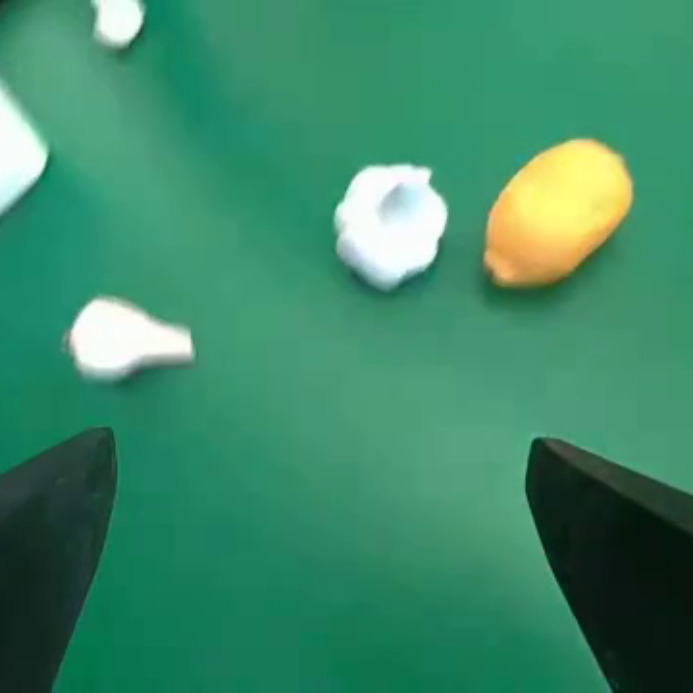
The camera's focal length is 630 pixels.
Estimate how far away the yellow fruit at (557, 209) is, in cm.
28.0
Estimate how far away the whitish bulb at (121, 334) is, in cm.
33.9
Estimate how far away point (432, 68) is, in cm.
37.8
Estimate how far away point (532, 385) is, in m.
0.29
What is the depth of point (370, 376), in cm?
31.9
